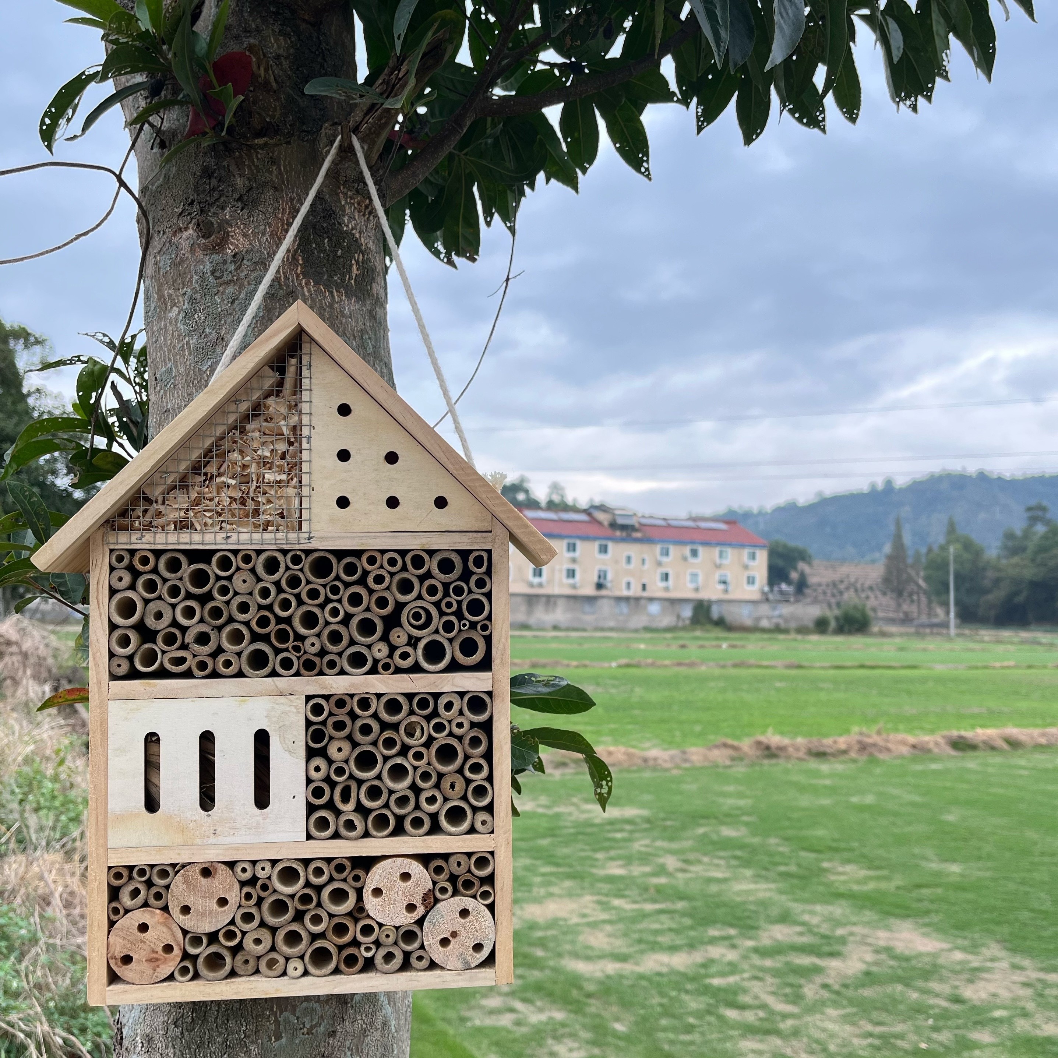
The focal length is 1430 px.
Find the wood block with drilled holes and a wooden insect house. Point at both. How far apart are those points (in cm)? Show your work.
Wood block with drilled holes: at (145, 946), depth ≈ 80.0 cm
Wooden insect house: at (298, 694), depth ≈ 81.3 cm
Gap in the image plane ≈ 16.3 cm
Depth gap = 81.3 - 80.0 = 1.3 cm
Total distance = sqrt(gap in the image plane^2 + depth gap^2) = sqrt(16.3^2 + 1.3^2) = 16.4 cm
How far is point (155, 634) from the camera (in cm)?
82.4
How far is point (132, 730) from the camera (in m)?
0.81
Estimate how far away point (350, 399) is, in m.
0.83
